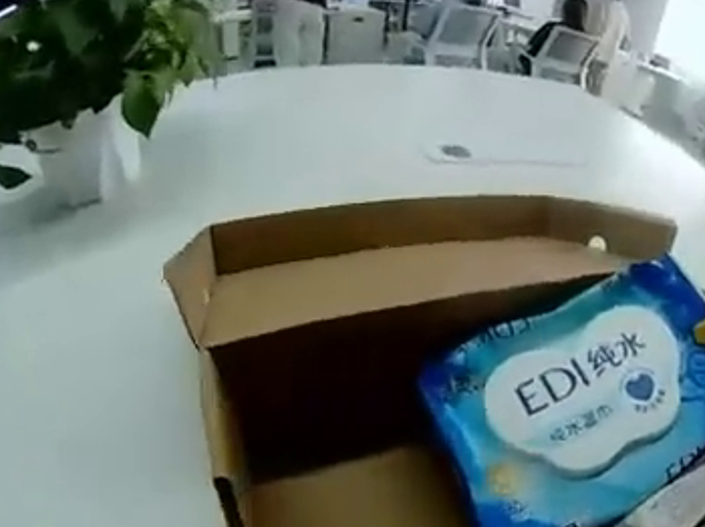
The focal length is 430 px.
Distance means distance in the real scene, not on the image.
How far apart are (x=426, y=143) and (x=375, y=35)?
102.13 inches

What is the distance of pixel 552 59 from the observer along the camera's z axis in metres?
2.509

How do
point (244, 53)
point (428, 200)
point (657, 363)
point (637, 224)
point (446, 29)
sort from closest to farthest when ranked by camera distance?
1. point (657, 363)
2. point (637, 224)
3. point (428, 200)
4. point (446, 29)
5. point (244, 53)

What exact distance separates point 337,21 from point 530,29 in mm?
1592

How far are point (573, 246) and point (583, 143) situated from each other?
1.510 feet

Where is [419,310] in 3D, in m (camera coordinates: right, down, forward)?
(0.032, 0.022, 0.200)

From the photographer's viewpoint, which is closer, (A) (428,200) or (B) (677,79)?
(A) (428,200)

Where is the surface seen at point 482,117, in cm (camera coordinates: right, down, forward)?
(21.9, -26.9, 70.5)

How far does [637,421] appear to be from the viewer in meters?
0.155

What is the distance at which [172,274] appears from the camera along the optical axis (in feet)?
0.569

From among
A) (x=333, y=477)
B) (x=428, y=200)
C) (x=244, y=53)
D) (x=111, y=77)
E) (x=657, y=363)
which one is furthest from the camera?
(x=244, y=53)

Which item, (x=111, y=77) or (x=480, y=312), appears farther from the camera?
(x=111, y=77)

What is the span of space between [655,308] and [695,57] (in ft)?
16.201

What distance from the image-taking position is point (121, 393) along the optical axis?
0.849 feet

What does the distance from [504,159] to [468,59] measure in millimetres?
2348

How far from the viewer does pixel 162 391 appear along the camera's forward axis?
0.261 metres

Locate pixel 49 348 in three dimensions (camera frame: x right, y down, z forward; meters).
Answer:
(-0.262, 0.055, 0.291)

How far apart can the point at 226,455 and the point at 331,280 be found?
0.460 feet

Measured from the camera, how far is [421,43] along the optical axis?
2.398 metres

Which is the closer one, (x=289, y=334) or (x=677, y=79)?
(x=289, y=334)

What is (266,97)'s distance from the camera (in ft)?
2.499

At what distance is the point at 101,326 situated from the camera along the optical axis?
30.8 cm

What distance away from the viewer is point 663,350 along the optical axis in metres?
0.171
